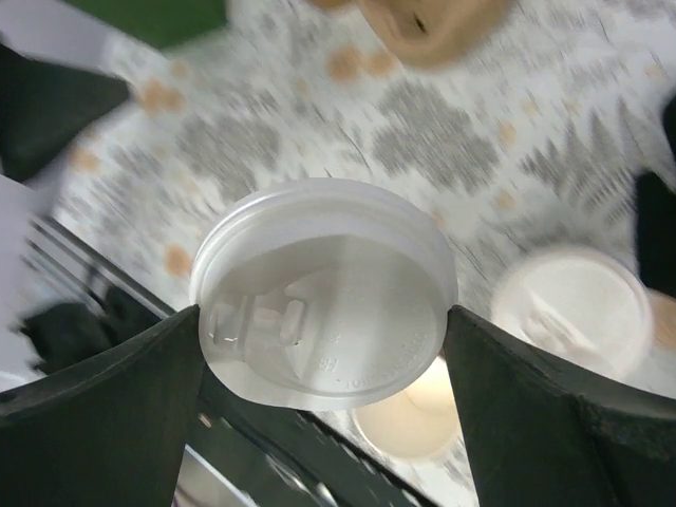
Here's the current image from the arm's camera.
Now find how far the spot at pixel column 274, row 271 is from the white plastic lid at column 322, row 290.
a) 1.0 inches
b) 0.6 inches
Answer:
b
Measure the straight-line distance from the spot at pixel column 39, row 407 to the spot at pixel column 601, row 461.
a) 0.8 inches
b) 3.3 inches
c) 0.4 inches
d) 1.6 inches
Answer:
b
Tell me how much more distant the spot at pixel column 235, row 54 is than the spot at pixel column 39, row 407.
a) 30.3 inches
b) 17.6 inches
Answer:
b
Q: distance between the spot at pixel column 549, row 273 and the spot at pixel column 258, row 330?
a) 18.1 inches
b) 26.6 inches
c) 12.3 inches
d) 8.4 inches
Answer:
d
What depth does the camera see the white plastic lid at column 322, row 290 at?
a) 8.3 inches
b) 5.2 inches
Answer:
b
